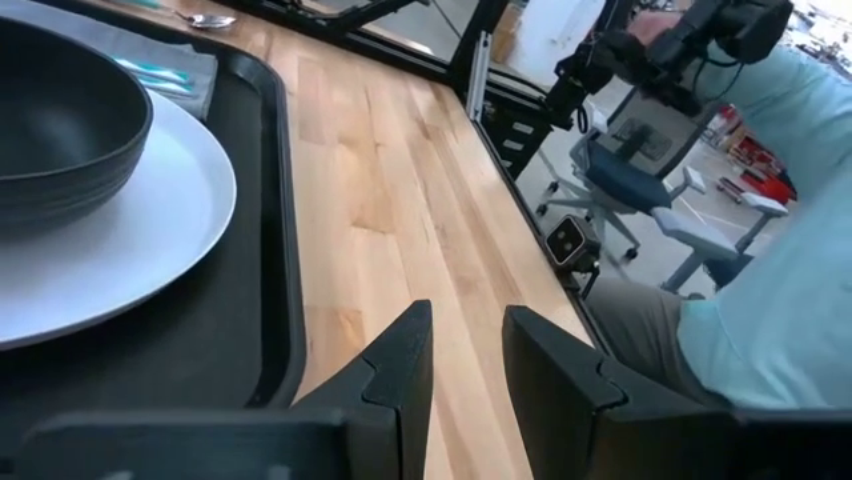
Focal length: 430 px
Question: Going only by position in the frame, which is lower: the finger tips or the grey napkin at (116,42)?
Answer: the finger tips

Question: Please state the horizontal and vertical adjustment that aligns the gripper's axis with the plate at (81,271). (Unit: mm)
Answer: 183 millimetres to the left, then 31 millimetres down

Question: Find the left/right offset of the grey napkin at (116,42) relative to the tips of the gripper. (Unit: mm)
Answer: 259 millimetres to the left

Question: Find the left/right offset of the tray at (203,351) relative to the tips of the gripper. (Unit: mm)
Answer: 127 millimetres to the left

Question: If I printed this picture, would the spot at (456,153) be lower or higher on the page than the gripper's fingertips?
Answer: higher

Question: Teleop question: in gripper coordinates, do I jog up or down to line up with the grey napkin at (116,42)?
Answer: up

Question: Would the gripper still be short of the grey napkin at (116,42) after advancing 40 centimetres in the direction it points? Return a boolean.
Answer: false

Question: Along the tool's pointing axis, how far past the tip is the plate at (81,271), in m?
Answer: 0.097 metres

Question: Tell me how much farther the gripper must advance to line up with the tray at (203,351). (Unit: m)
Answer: 0.092 metres

